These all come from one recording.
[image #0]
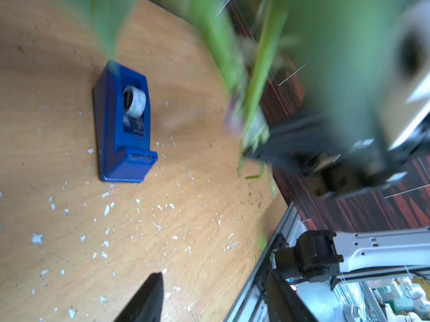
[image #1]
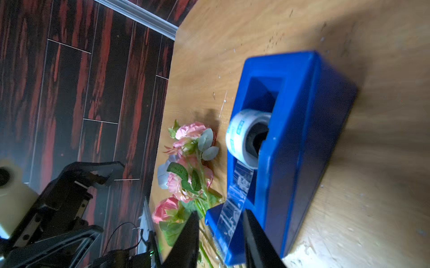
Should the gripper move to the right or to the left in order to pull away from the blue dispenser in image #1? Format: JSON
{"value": "left"}
